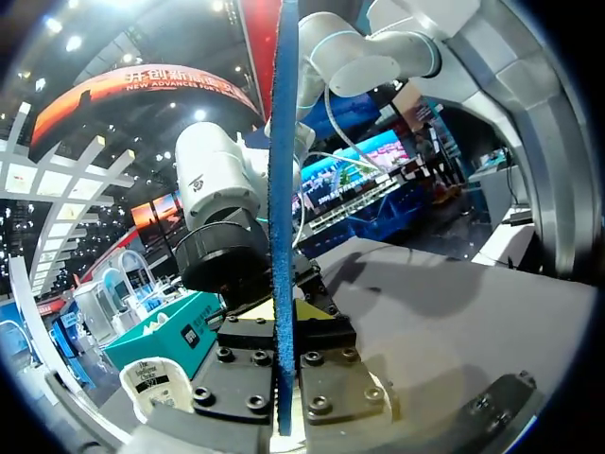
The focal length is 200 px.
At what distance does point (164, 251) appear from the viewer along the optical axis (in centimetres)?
535.0

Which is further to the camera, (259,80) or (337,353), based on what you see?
(259,80)

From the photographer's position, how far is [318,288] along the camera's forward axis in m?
0.171

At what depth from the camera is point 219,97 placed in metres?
3.978

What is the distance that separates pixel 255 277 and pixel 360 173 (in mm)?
2495

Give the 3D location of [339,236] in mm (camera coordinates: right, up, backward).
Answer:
(543, -129, -2427)

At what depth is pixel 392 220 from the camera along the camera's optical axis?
2.455 m

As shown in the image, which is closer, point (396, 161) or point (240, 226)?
point (240, 226)

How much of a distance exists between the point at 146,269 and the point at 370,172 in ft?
19.966

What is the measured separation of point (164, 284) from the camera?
448.1 cm

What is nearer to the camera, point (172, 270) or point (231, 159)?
point (231, 159)

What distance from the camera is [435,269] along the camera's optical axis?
313 mm

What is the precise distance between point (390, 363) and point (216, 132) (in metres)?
0.398

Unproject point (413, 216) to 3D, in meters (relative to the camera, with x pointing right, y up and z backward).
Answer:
(1.673, 0.146, -2.492)

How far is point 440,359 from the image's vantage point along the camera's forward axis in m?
0.141

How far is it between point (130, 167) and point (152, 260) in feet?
9.706

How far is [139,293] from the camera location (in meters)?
3.751
